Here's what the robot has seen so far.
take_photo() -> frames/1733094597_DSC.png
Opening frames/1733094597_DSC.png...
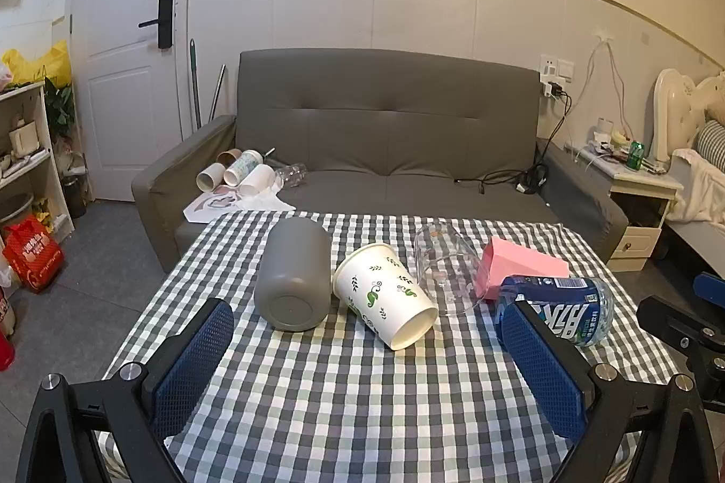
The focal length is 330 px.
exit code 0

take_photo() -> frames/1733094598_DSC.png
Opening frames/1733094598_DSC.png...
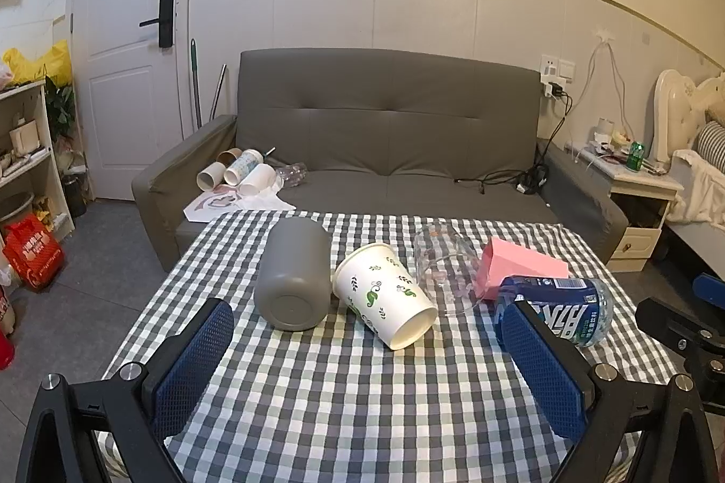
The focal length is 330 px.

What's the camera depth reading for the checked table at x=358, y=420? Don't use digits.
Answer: Twenty-one centimetres
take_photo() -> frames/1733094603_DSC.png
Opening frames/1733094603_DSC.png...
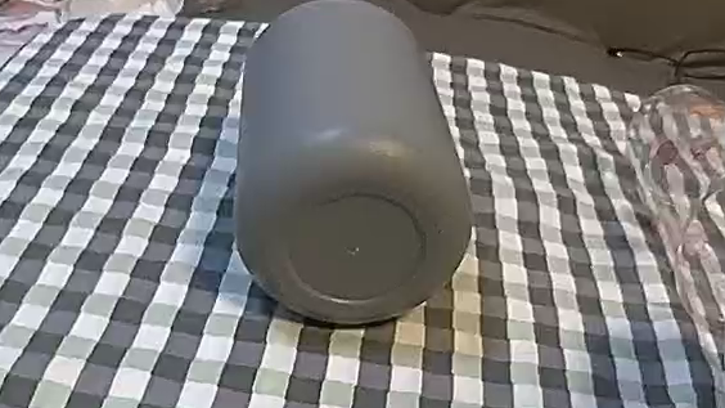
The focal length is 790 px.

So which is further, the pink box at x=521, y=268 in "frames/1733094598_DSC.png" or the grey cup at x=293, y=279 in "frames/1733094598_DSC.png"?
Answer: The pink box
